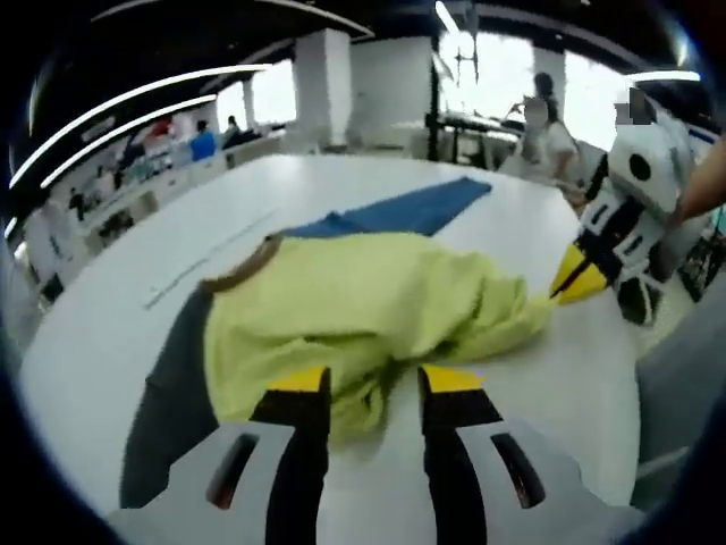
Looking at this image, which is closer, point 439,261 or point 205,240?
point 439,261

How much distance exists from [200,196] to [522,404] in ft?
2.842

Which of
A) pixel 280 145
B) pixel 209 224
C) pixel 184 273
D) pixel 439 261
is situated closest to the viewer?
pixel 439 261

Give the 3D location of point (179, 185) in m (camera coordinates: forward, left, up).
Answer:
(1.506, 1.679, 0.708)

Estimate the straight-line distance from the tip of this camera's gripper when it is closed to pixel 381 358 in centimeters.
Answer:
1.7

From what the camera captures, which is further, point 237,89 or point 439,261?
point 237,89

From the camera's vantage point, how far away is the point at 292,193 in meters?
0.493

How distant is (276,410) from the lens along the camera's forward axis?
70mm

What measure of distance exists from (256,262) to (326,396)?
22.8cm

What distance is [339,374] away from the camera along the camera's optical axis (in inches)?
5.05

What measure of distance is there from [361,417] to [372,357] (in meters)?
0.039

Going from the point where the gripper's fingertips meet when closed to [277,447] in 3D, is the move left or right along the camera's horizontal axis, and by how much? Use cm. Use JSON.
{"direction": "left", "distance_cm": 2.5}

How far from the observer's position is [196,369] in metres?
0.156

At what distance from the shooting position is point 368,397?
13.7 cm

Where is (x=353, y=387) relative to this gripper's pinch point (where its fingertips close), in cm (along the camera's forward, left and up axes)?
(0.9, 0.9, -2.3)

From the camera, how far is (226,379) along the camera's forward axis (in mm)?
145

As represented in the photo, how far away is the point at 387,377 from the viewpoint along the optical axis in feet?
0.533

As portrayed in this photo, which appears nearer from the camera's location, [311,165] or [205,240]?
[205,240]

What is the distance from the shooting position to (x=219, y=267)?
0.294 m

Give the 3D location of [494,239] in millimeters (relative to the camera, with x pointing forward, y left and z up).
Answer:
(304, -170, 39)

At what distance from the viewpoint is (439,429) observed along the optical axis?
2.47 inches

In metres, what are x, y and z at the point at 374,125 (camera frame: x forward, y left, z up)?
(3.905, -0.045, 2.611)

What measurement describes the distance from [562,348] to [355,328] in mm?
184

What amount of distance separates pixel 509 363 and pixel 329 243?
0.242 metres

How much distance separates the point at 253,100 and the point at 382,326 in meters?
6.043

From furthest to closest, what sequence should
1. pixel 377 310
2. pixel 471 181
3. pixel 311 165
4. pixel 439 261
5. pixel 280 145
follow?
pixel 280 145 > pixel 311 165 > pixel 471 181 > pixel 439 261 > pixel 377 310

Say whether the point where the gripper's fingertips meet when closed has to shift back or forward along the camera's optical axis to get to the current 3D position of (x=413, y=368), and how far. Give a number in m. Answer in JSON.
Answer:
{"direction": "forward", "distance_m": 0.042}
